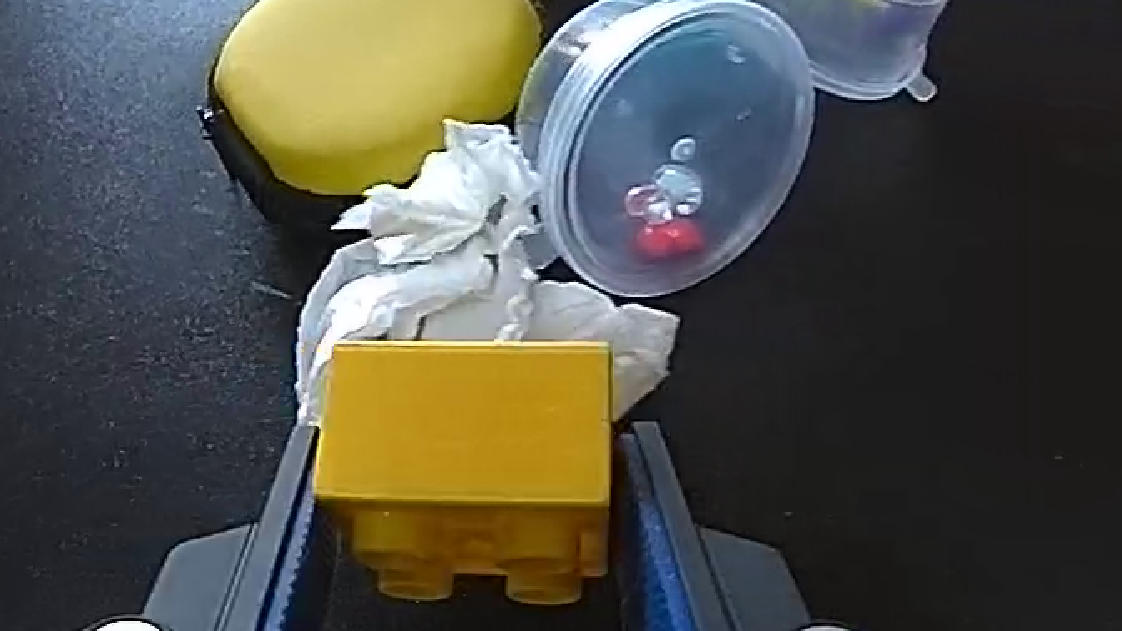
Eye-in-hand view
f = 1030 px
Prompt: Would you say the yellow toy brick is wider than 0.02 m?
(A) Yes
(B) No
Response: A

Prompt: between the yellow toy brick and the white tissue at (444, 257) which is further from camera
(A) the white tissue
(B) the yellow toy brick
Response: A

